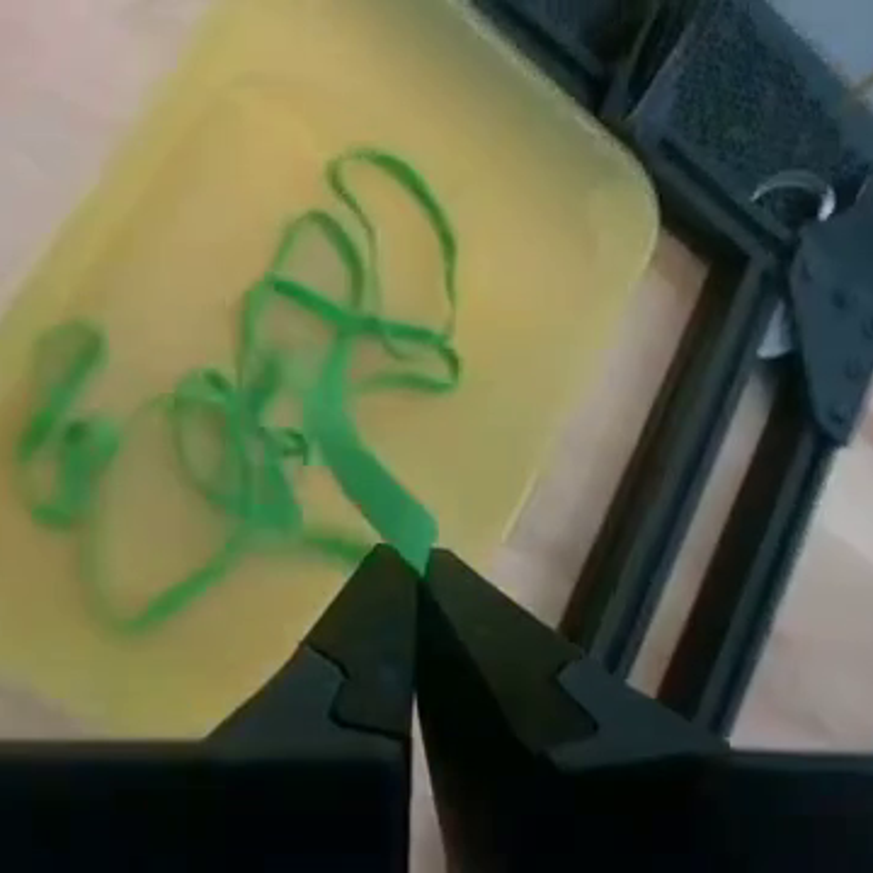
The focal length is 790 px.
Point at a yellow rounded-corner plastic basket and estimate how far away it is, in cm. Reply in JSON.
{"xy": [585, 207], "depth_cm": 28.8}
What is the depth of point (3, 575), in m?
0.216
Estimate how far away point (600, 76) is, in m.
0.272
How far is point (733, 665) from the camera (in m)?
0.298
